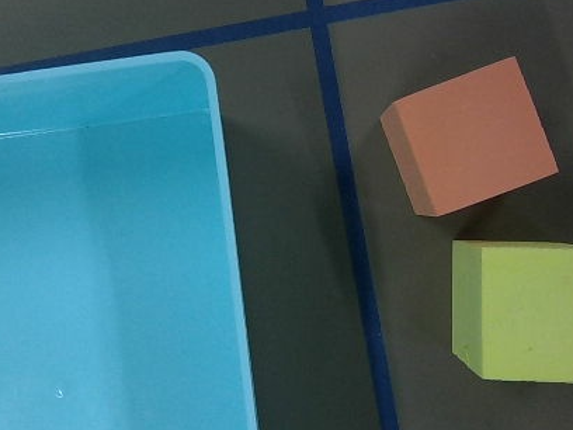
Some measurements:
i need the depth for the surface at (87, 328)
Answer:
15.5 inches
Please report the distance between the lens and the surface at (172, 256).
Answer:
15.4 inches
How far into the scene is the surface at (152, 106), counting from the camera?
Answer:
14.4 inches
